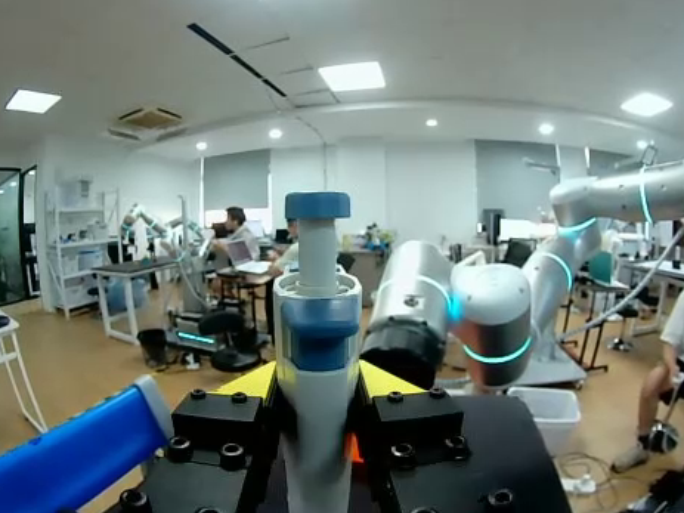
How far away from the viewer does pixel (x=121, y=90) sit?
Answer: 2.299 m
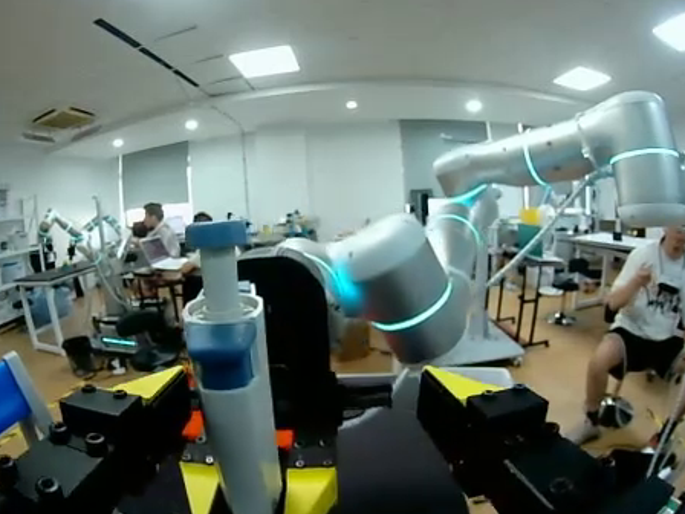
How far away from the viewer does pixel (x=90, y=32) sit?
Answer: 1.361 m
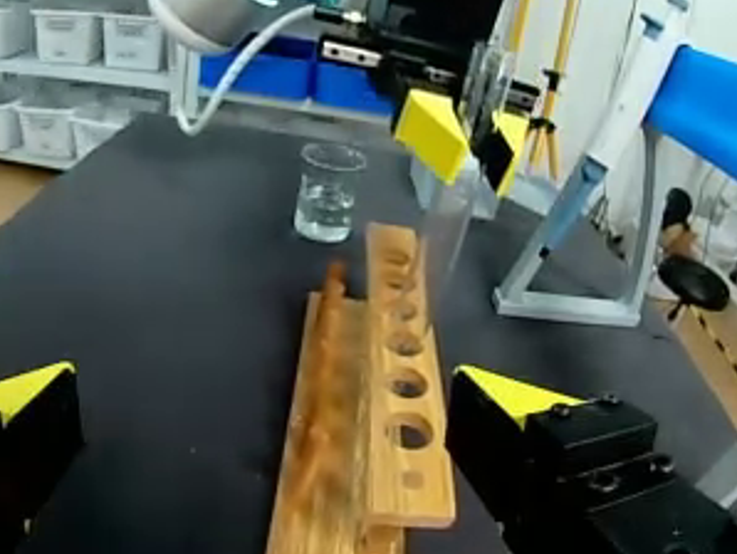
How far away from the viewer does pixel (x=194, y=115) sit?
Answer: 1.876 m
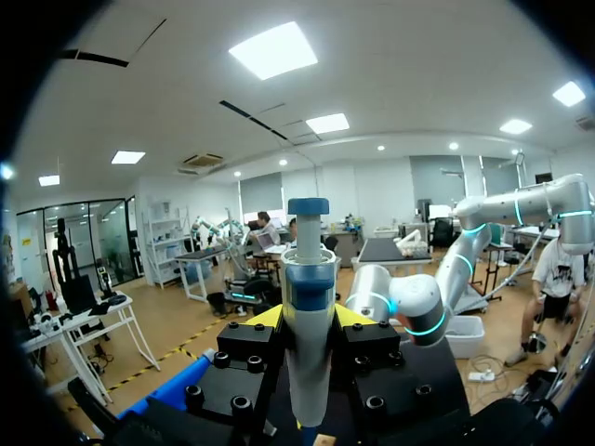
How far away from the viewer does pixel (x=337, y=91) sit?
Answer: 1.878 m
